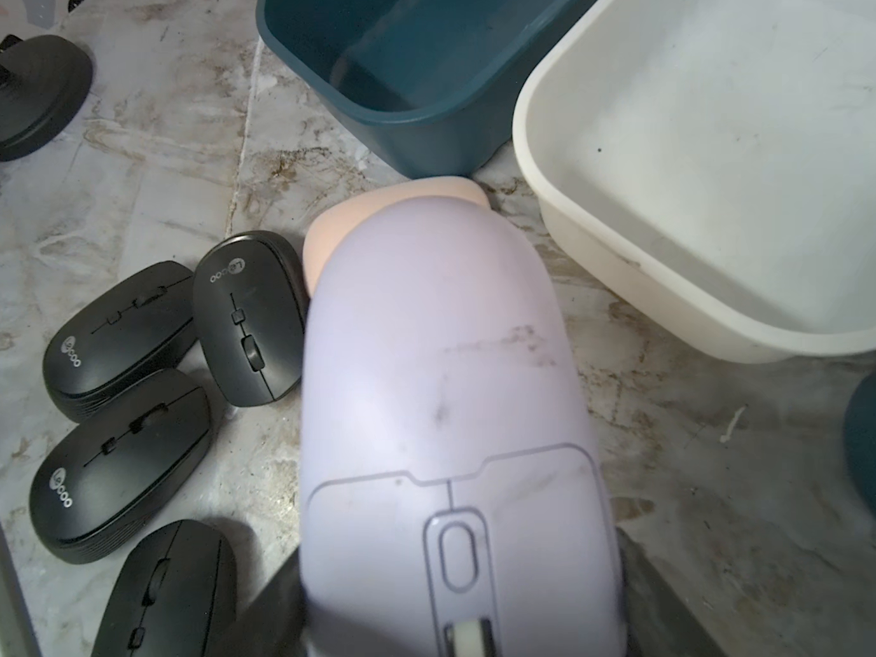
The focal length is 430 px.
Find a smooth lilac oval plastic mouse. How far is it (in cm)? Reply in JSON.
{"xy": [441, 393], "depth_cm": 7.1}
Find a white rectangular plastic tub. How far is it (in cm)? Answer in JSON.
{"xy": [791, 128], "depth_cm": 21.9}
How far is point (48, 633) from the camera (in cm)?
21.5
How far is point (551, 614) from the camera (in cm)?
6.4
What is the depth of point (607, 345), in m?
0.206
